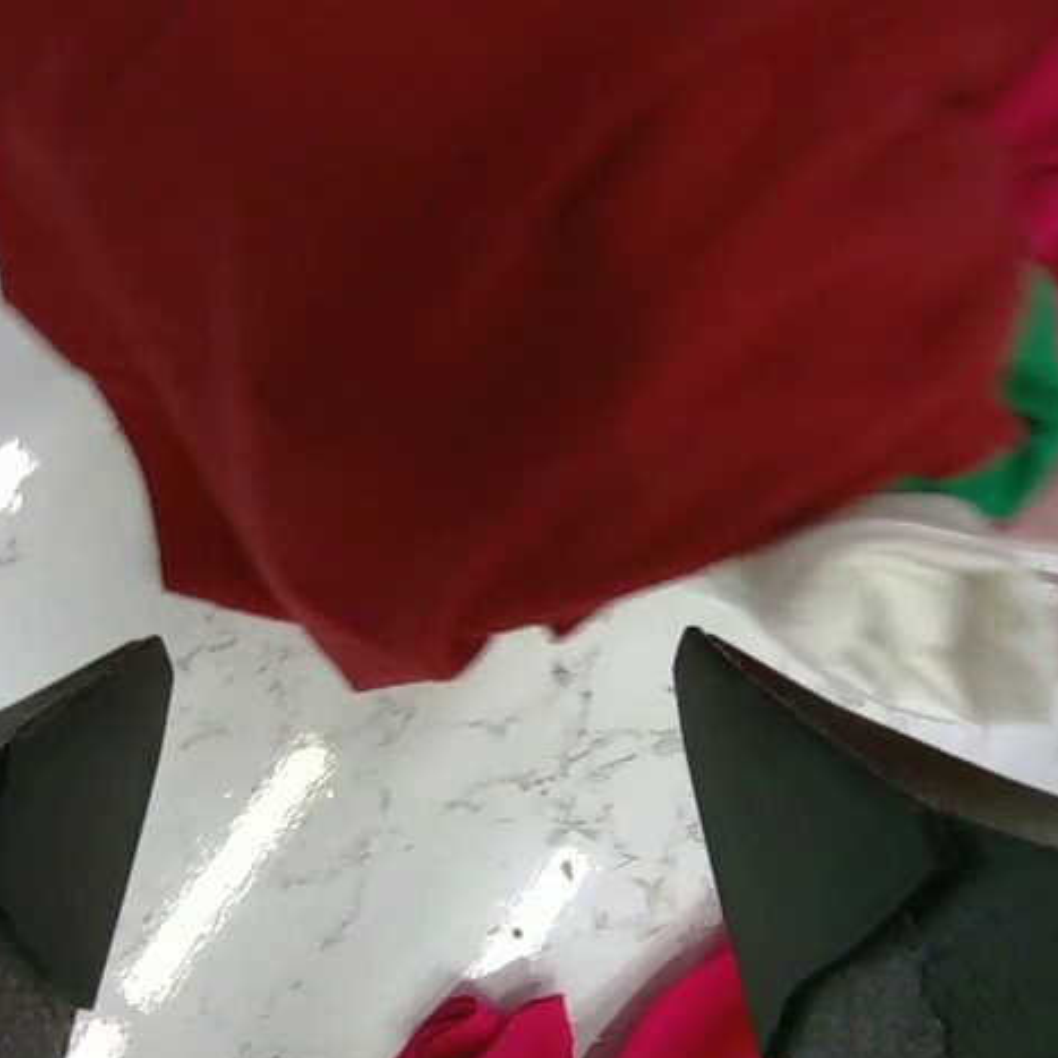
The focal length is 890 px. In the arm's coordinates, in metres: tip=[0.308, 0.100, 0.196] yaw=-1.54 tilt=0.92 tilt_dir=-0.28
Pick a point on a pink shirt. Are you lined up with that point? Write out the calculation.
Pink shirt: at (472, 1043)
Where the gripper would land if lowered vertically: (236, 591)
Offset right in the picture ≈ 0.089 m
Offset up in the picture ≈ -0.184 m
Picture right, in the arm's axes = (cos(yaw), sin(yaw)) = (cos(-1.54), sin(-1.54)) = (0.031, -1.000)
Picture up, in the arm's axes = (-sin(yaw), cos(yaw)) = (1.000, 0.031)
Move = offset right · picture right + offset up · picture up = 0.089 · (0.031, -1.000) + (-0.184) · (1.000, 0.031) = (-0.181, -0.095) m
Goal = tip + move = (0.308, 0.100) + (-0.181, -0.095) = (0.127, 0.005) m
Length of the move = √((-0.181)² + (-0.095)²) = 0.204 m
Lined up (within 0.02 m)? 0.204 ≥ 0.02, so no
